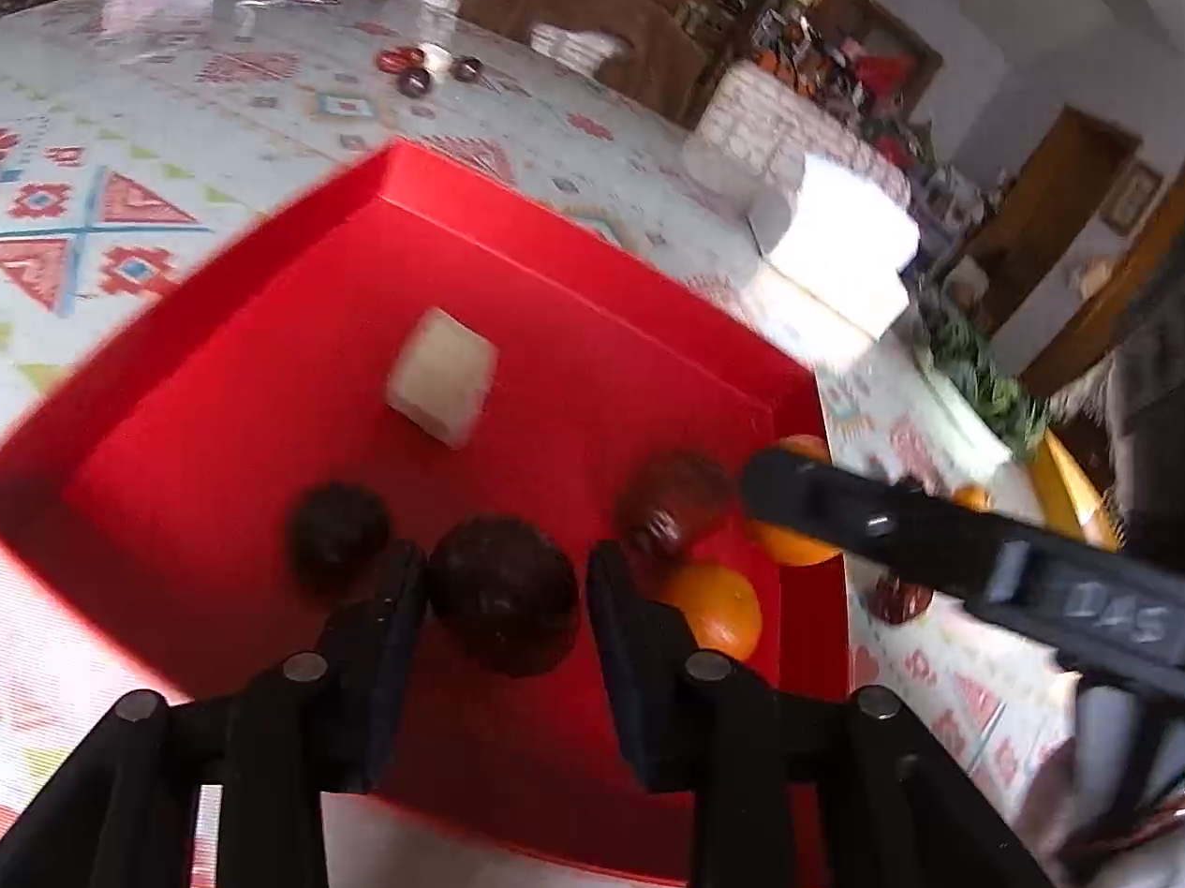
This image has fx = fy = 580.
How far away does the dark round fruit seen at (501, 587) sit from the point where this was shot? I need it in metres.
0.109 m
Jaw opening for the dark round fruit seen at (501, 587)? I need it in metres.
0.036 m
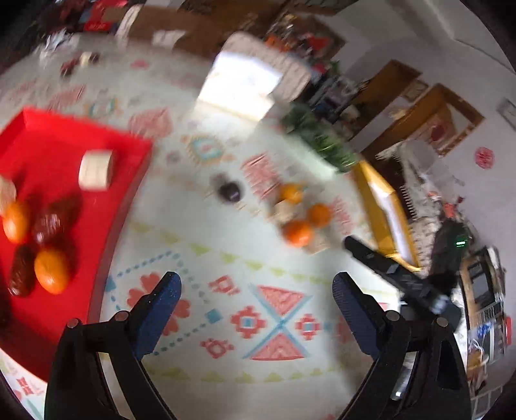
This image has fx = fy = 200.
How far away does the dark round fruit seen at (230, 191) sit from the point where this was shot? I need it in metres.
0.216 m
